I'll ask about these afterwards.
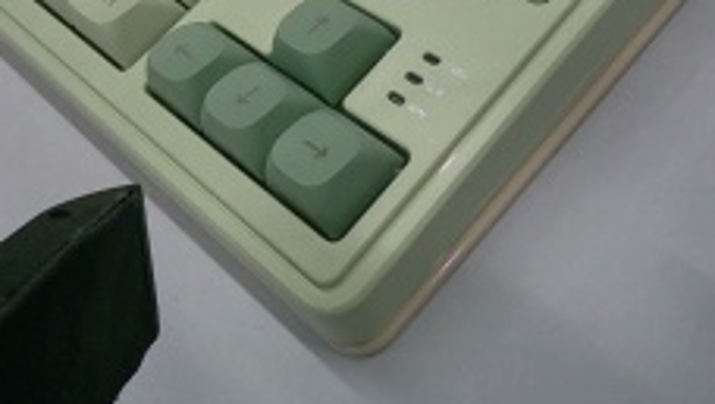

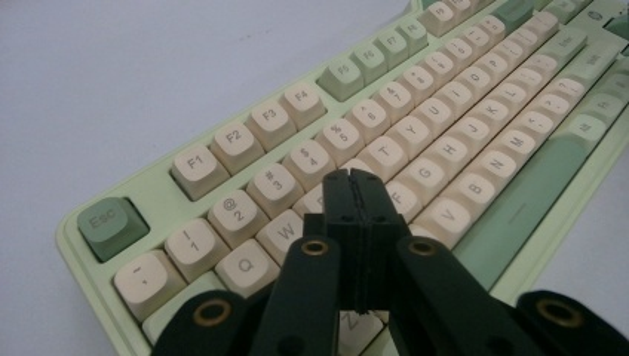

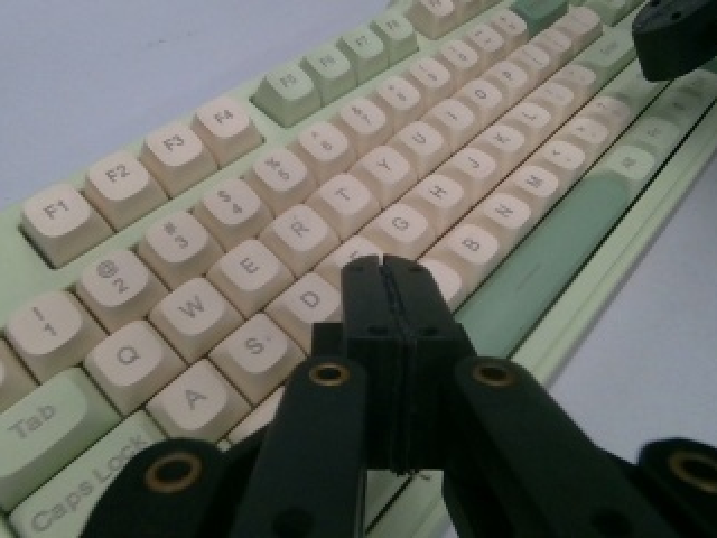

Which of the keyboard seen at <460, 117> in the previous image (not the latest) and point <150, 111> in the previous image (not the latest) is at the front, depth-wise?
The keyboard seen at <460, 117> in the previous image (not the latest)
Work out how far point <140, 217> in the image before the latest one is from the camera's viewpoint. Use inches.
5.0 in
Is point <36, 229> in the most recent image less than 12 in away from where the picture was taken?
Yes
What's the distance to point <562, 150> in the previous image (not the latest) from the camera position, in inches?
5.9 in
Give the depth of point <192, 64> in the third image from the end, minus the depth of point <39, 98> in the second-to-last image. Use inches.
-2.9 in
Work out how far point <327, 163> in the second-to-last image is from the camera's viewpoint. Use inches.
5.4 in
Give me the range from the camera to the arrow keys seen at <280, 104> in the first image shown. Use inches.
4.8 in
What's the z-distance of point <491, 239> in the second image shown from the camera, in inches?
4.9 in
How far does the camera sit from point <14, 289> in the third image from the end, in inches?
2.7 in
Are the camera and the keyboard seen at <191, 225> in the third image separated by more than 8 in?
No
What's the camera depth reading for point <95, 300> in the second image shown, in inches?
4.3 in
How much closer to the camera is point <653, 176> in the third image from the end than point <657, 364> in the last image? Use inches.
1.5 in
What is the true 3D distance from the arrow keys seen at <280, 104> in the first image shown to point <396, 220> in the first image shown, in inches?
1.2 in
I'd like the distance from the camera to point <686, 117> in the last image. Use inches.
7.8 in
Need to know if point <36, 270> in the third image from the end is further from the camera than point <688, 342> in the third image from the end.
No
